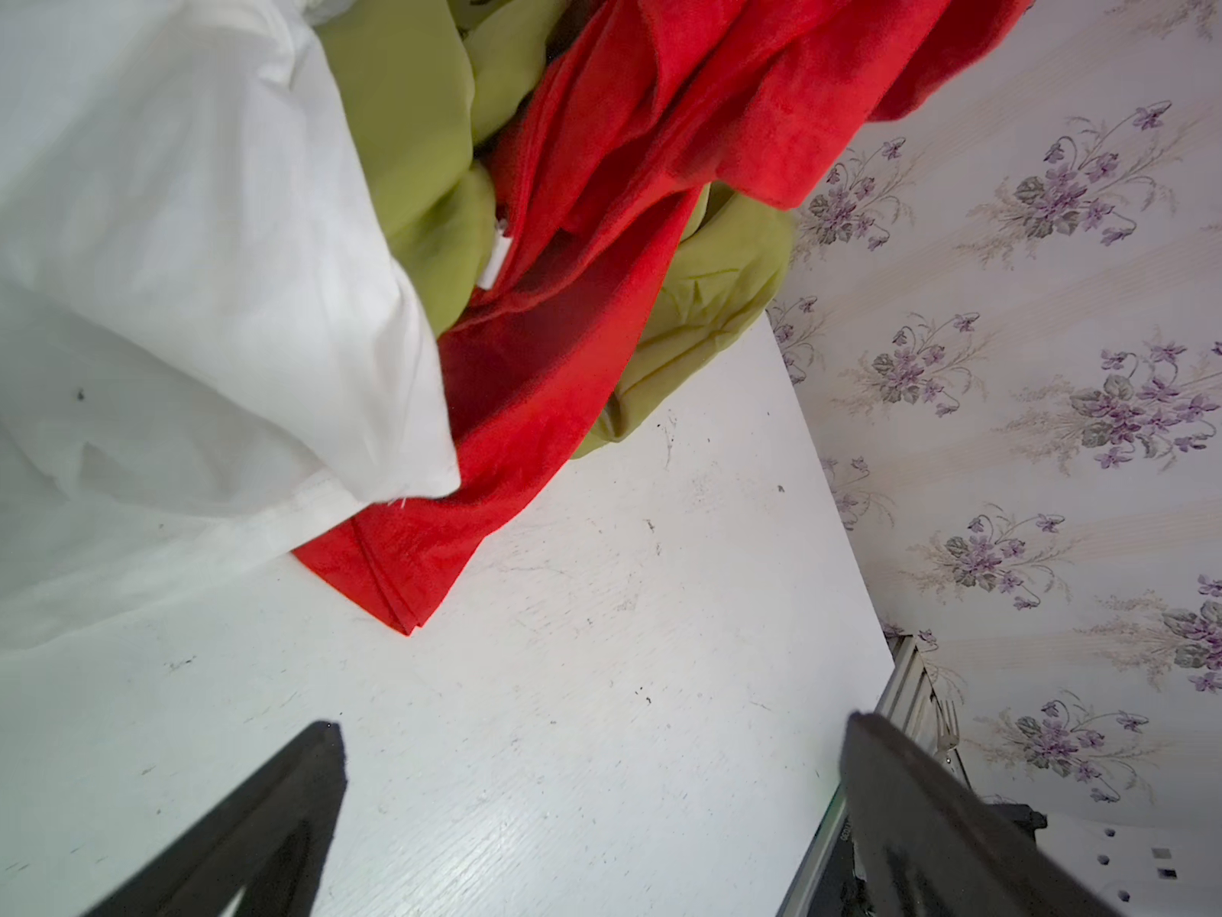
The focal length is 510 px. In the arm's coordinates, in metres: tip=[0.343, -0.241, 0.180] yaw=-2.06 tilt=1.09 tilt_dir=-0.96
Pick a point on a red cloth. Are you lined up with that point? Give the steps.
Red cloth: at (732, 90)
Going straight down, the gripper lands at: (319, 733)
Gap right in the picture ~ 0.025 m
Gap up in the picture ~ 0.165 m
Picture right, in the arm's axes = (cos(yaw), sin(yaw)) = (cos(-2.06), sin(-2.06)) = (-0.470, -0.883)
Picture up, in the arm's axes = (-sin(yaw), cos(yaw)) = (0.883, -0.470)
Move = gap right * picture right + gap up * picture up = 0.025 * (-0.470, -0.883) + 0.165 * (0.883, -0.470) = (0.134, -0.100) m
Target = tip + move = (0.343, -0.241) + (0.134, -0.100) = (0.477, -0.341) m
Distance to move = sqrt(0.134**2 + (-0.100)**2) = 0.167 m
Lined up (within 0.02 m)? 0.167 >= 0.02, so no
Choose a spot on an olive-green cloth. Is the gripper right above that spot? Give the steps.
Olive-green cloth: at (732, 262)
Going straight down, the gripper lands at: (319, 733)
Gap right in the picture ~ 0.105 m
Gap up in the picture ~ 0.192 m
Picture right, in the arm's axes = (cos(yaw), sin(yaw)) = (cos(-2.06), sin(-2.06)) = (-0.470, -0.883)
Picture up, in the arm's axes = (-sin(yaw), cos(yaw)) = (0.883, -0.470)
Move = gap right * picture right + gap up * picture up = 0.105 * (-0.470, -0.883) + 0.192 * (0.883, -0.470) = (0.120, -0.183) m
Target = tip + move = (0.343, -0.241) + (0.120, -0.183) = (0.463, -0.424) m
Distance to move = sqrt(0.120**2 + (-0.183)**2) = 0.219 m
Lined up (within 0.02 m)? 0.219 >= 0.02, so no
